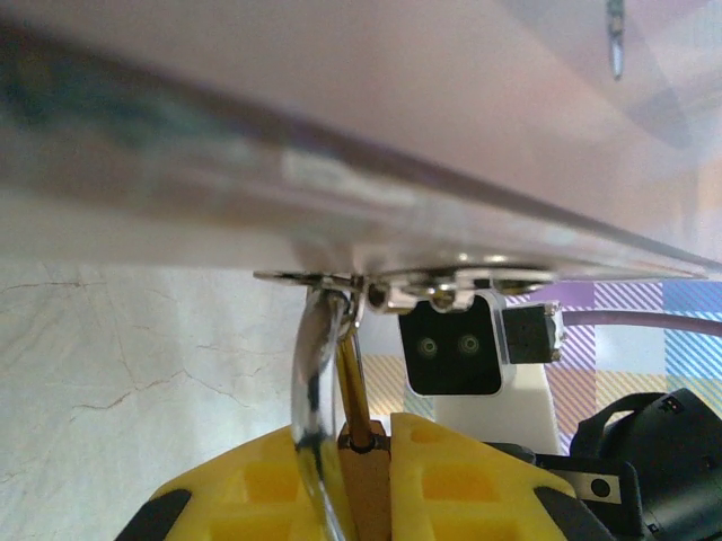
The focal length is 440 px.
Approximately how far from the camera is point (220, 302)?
0.852 ft

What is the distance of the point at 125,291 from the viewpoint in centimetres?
18.2

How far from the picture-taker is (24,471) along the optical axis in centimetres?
14.0

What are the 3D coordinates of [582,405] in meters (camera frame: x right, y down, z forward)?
(0.313, 0.183, 0.603)

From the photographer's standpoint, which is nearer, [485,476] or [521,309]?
[485,476]

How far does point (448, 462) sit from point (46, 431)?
14.3 cm

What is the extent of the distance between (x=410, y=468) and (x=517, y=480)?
0.052 ft

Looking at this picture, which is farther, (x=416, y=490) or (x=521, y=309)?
(x=521, y=309)

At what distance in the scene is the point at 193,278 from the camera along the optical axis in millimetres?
231

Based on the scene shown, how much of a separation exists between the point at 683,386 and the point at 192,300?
0.646 m

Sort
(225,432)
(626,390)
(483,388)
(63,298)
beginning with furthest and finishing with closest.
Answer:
(626,390) > (225,432) > (483,388) > (63,298)

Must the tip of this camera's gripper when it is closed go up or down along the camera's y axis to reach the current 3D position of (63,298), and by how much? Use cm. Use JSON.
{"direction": "up", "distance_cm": 2.6}

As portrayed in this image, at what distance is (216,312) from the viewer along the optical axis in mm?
255

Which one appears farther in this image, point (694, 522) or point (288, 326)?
point (288, 326)

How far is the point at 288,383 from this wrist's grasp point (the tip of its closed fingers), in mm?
298

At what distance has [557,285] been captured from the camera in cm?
63.6

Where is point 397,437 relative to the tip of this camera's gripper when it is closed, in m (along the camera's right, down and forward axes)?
(0.007, -0.006, -0.015)

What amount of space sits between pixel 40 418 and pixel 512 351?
173 mm

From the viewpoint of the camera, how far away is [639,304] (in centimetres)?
61.1

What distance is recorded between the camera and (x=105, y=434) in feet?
0.570

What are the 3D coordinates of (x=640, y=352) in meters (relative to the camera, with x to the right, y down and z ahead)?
(0.391, 0.110, 0.601)

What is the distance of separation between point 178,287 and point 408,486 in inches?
7.23

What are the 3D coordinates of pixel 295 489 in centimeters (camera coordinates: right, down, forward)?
(-0.9, 3.2, 6.5)

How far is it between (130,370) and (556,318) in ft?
0.594

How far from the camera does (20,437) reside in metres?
0.138

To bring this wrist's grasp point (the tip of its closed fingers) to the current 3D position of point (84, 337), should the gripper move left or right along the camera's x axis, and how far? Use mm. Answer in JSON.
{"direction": "left", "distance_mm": 100}

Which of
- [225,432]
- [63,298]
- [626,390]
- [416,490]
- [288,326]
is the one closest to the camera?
[416,490]
